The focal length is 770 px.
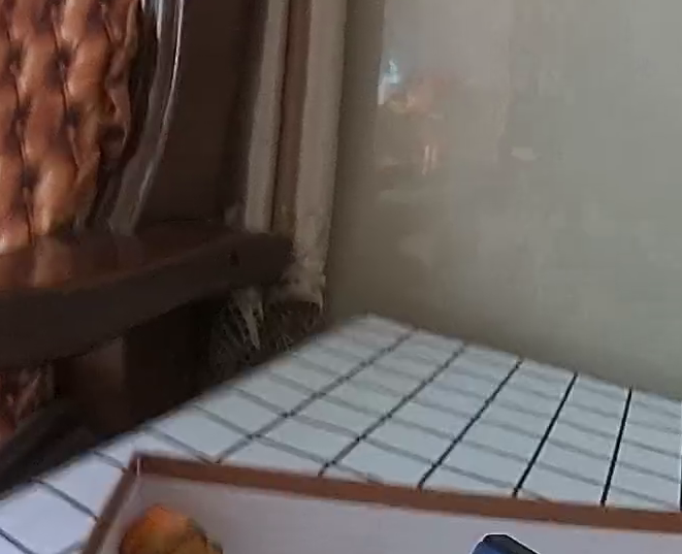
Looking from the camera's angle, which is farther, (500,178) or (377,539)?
(500,178)

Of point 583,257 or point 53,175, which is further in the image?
point 583,257

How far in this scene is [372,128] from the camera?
68.5cm

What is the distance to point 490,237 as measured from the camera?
65.5 centimetres

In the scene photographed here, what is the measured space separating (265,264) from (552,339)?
250mm

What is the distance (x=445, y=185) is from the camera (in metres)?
0.67

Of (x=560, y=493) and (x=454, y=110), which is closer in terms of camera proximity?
(x=560, y=493)

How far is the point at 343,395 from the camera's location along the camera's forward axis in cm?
48.6

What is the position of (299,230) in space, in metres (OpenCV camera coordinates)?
(-0.036, -0.041, 0.678)

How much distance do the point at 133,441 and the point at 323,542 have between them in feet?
0.46

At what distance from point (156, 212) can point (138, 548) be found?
35.2 centimetres

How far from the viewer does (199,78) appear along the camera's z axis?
0.58m

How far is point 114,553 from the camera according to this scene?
242 millimetres

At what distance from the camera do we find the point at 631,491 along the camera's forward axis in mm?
407

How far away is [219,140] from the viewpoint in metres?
0.62

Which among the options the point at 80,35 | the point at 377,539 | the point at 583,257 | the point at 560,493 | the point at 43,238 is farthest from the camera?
the point at 583,257

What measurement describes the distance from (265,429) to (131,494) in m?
0.16

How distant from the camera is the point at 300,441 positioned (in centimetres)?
41.3

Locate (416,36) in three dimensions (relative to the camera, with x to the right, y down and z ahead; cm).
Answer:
(7.0, -21.1, 65.5)

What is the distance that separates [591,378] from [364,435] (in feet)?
0.80

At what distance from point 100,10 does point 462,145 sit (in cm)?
31.8

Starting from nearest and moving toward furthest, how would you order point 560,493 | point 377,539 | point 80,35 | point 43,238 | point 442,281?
point 377,539 < point 560,493 < point 43,238 < point 80,35 < point 442,281

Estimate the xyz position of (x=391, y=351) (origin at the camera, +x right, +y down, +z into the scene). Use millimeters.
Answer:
(39, 56, 589)
